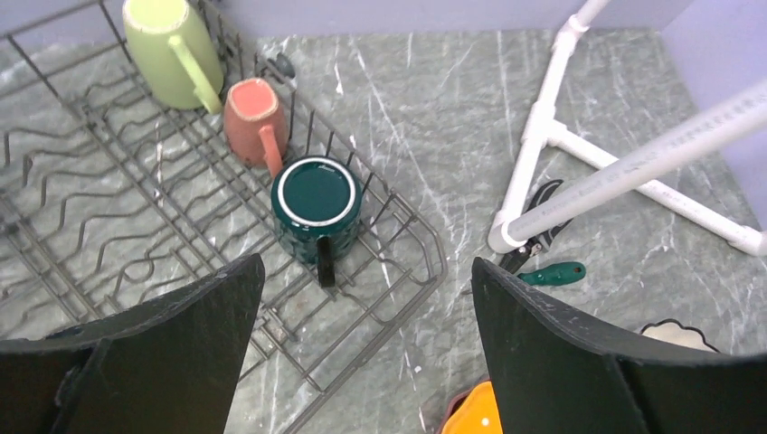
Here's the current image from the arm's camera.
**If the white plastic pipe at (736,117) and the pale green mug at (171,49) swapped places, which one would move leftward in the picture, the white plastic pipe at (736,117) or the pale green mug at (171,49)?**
the white plastic pipe

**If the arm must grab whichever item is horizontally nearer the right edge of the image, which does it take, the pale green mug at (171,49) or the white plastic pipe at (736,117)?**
the white plastic pipe

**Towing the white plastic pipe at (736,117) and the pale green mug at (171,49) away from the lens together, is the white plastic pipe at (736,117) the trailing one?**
yes

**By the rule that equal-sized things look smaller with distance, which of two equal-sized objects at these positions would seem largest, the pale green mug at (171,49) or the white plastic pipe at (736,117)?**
the white plastic pipe

